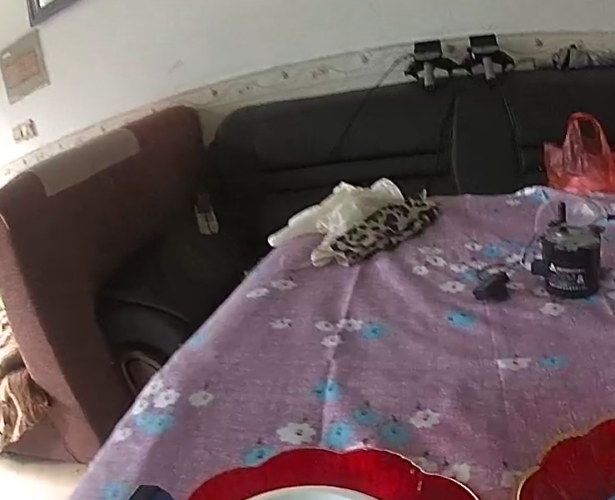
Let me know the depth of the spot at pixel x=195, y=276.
Estimated at 1.46 meters.

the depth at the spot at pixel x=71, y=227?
About 1.33 meters.

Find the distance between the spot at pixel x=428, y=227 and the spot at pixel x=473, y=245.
Looks like 0.09 meters.

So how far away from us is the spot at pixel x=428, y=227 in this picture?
The camera is 0.66 meters from the spot at pixel x=428, y=227.

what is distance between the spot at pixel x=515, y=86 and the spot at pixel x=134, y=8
~1.51 meters

